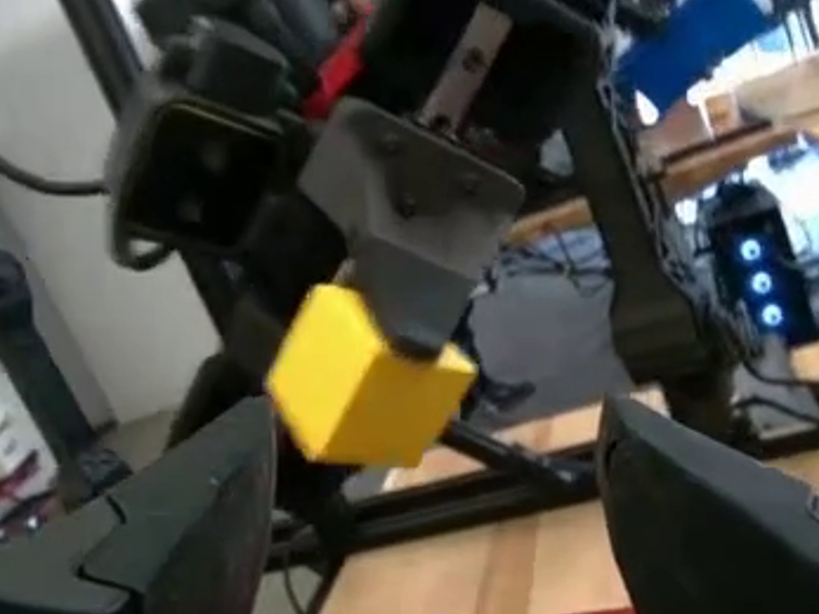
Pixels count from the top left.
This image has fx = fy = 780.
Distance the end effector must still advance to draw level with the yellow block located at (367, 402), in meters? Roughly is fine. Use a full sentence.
Along the gripper's pointing direction, the yellow block located at (367, 402) lies ahead of the fingertips by 0.05 m.

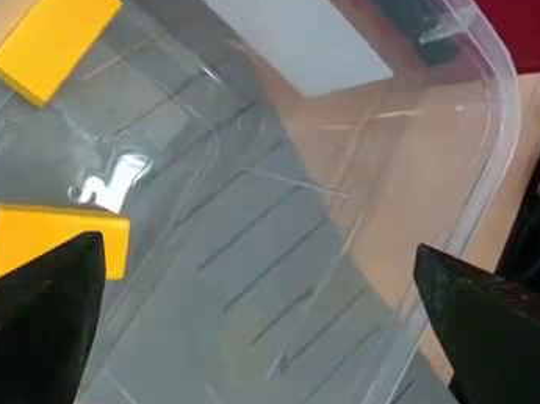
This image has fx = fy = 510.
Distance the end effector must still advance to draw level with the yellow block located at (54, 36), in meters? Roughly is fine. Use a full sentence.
Along the gripper's pointing direction, the yellow block located at (54, 36) lies ahead of the fingertips by 0.14 m.

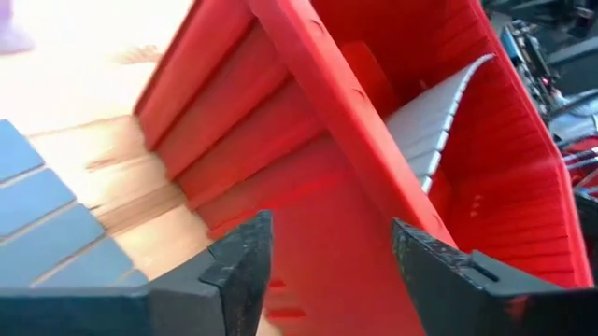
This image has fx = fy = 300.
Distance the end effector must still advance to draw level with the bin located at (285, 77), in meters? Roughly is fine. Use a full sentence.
Along the gripper's pointing direction, the bin located at (285, 77) lies ahead of the fingertips by 0.05 m.

